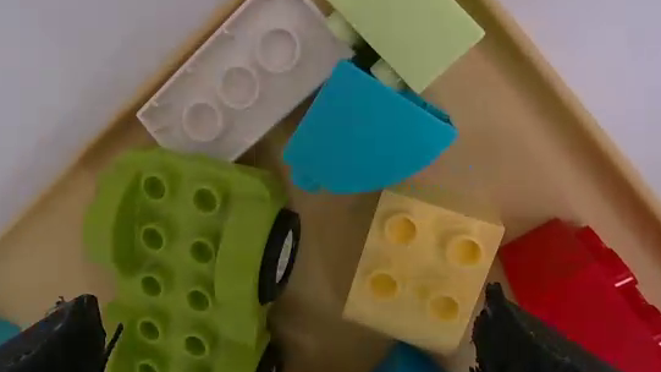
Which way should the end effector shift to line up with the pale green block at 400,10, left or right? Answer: Right, that's it.
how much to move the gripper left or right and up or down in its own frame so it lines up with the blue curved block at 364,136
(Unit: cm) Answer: You'd move 1.9 centimeters right and 2.5 centimeters up.
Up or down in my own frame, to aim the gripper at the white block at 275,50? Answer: For pointing at the white block at 275,50, the required vertical shift in the gripper's own frame is up.
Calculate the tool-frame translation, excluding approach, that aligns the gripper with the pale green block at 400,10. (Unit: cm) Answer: The gripper should go 2.6 centimeters right and 5.4 centimeters up.
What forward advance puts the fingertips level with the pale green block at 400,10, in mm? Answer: Looks like 41 millimeters.
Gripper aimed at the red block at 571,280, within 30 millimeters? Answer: no
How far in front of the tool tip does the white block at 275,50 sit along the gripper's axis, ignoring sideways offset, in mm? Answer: About 65 millimeters along the axis.
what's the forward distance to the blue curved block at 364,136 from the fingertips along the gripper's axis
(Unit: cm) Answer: Looks like 3.5 centimeters.
